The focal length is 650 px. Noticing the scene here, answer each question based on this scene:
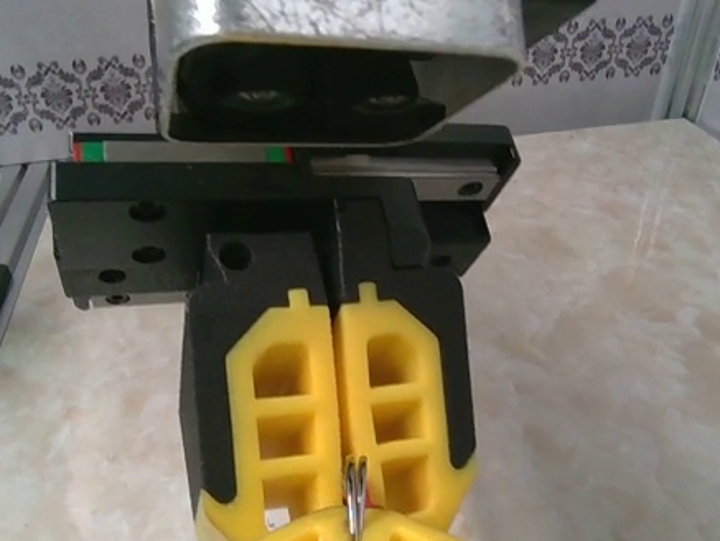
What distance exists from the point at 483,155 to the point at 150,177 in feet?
0.242

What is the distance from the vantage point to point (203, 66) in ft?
0.257

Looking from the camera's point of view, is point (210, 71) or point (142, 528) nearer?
point (210, 71)

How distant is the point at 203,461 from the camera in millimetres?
109

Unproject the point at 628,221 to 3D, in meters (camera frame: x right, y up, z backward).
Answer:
(0.238, 0.043, -0.576)

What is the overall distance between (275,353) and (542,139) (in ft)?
2.175

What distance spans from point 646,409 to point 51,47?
2.033 ft

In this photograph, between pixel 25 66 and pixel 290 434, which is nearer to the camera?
pixel 290 434

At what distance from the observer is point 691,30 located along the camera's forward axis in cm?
76.1

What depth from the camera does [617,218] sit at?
58.2cm

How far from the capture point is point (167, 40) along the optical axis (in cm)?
7.4

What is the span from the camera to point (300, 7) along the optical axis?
71mm

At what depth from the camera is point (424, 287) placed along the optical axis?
0.129 metres

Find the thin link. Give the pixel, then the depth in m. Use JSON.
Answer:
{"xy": [356, 490], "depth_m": 0.111}

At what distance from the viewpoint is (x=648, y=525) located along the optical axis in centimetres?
32.8

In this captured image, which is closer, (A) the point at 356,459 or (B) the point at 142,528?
(A) the point at 356,459

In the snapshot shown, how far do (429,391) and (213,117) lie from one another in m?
0.064

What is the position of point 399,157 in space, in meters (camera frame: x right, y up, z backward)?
(0.009, 0.024, -0.142)
